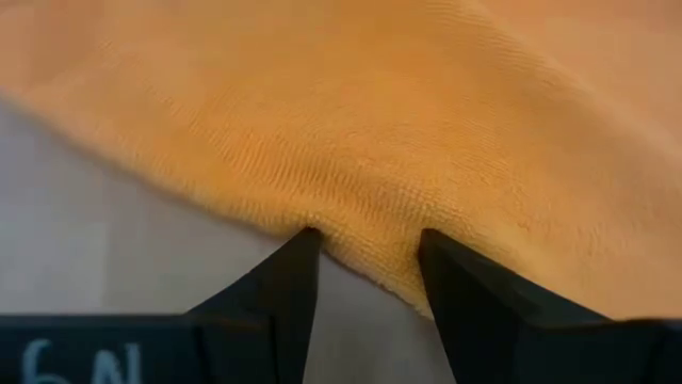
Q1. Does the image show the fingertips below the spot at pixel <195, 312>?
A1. no

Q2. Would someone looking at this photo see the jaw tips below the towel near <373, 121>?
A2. yes

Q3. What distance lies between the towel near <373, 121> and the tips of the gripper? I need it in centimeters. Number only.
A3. 4.6

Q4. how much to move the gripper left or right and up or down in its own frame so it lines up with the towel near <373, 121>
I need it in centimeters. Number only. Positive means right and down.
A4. (0.1, -3.6)

